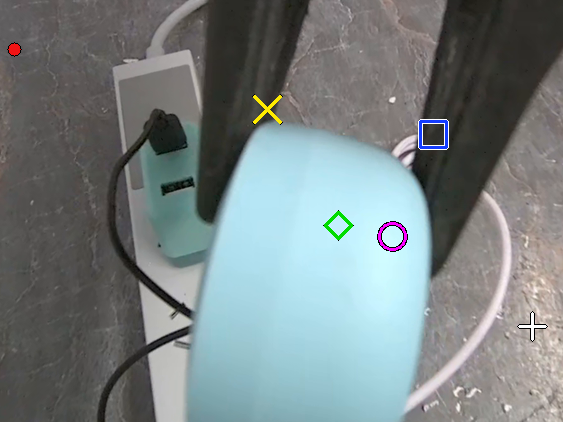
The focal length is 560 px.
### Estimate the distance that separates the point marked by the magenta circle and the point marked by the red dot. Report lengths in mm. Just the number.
347

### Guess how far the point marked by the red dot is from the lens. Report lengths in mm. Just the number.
352

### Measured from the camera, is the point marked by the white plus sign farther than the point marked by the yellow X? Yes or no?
yes

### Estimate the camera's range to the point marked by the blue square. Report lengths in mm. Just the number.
80

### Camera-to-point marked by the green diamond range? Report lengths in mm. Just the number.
72

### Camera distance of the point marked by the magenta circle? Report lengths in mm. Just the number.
74

